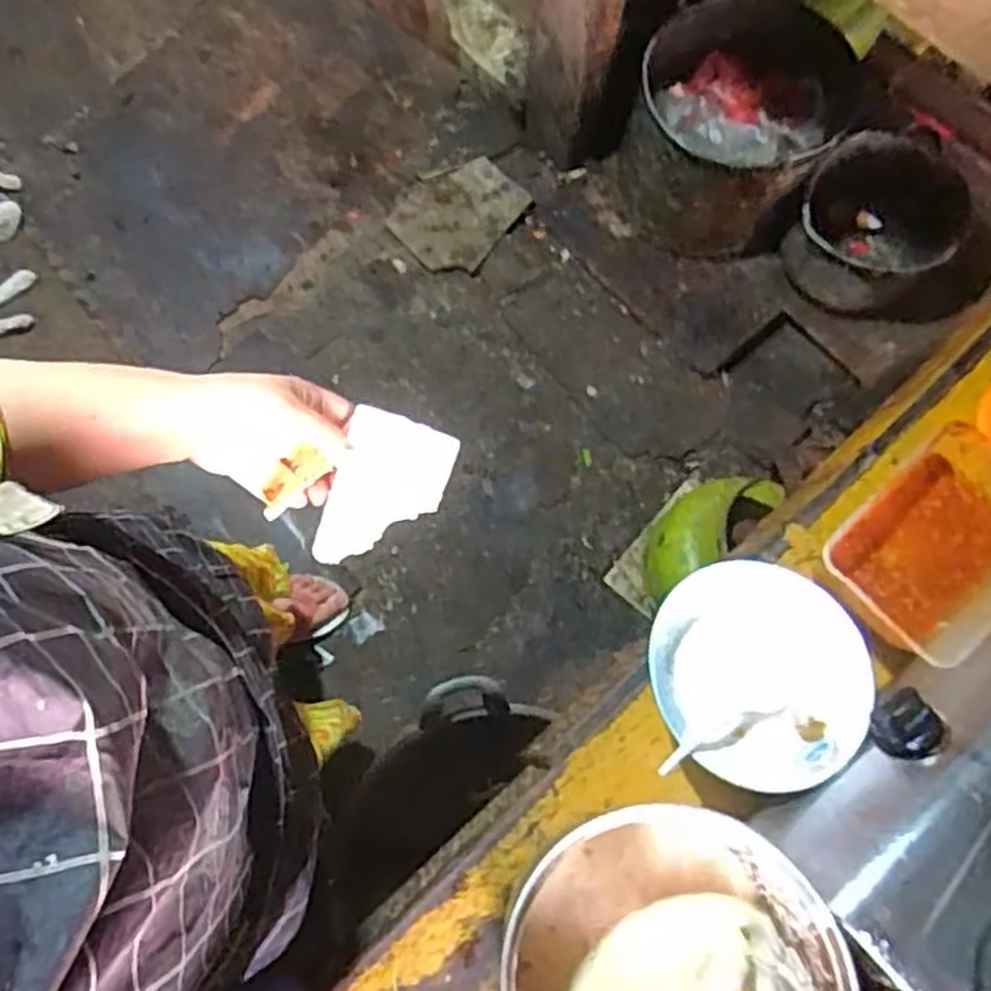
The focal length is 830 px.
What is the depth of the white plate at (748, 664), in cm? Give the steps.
Opposite edges: (761, 560), (761, 795)
Physical span ≈ 17.5 cm
Span in the image = 795 - 560 = 235 px
Depth = focal length × physical span / span in the image = 830 × 17.5 / 235 = 61.8 cm
